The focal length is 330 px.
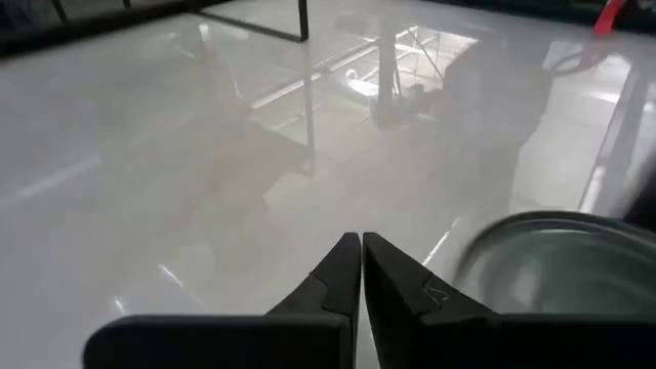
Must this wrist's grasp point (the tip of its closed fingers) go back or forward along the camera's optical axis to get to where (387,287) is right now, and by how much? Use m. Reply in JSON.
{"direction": "back", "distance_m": 0.036}

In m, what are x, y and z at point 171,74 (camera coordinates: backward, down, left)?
(-0.288, -0.099, 0.139)

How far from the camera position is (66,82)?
0.275m

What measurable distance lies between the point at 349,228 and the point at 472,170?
0.279 ft

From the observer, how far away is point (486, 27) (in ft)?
1.253

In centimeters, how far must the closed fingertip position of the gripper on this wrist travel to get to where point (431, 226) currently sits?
6.1

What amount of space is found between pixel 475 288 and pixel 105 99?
0.925 feet

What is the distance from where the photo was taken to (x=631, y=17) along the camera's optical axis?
0.339 meters

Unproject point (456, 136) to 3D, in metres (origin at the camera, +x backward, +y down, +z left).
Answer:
(-0.216, -0.033, -0.082)

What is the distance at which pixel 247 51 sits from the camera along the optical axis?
33.0cm

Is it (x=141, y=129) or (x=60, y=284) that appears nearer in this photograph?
(x=60, y=284)

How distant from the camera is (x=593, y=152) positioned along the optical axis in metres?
0.201

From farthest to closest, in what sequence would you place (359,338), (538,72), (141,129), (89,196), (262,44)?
(262,44)
(538,72)
(141,129)
(89,196)
(359,338)

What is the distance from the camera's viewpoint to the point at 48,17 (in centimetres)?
34.3

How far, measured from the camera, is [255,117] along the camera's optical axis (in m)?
0.234

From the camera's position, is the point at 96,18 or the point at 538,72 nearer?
the point at 538,72

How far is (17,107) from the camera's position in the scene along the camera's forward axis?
243 mm

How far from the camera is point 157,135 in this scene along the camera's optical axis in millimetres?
215

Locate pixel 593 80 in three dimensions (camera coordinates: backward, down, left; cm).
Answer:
(-27.5, -9.0, -22.0)

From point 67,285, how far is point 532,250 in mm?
188

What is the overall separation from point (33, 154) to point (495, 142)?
0.939 ft

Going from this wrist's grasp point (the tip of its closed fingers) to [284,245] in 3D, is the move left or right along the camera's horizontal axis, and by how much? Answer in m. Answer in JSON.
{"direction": "left", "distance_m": 0.031}

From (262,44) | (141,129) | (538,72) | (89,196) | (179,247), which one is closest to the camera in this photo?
(179,247)

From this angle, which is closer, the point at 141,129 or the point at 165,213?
the point at 165,213

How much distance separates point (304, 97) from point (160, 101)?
0.359 ft

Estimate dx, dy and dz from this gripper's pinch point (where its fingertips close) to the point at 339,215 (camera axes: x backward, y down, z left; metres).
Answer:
(-0.053, -0.005, 0.006)

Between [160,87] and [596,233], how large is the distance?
29.5 centimetres
